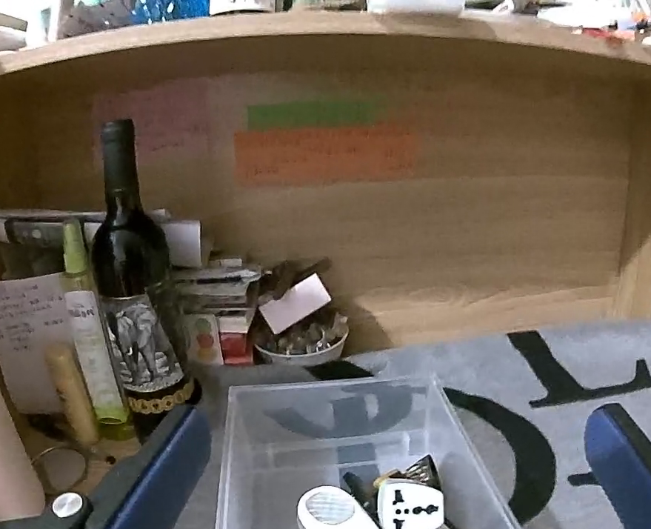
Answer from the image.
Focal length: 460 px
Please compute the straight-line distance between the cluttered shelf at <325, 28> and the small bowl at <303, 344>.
Straight line: 31.2 centimeters.
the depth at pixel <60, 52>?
About 26.3 centimeters.
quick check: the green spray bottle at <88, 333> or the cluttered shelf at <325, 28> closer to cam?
The cluttered shelf is closest.
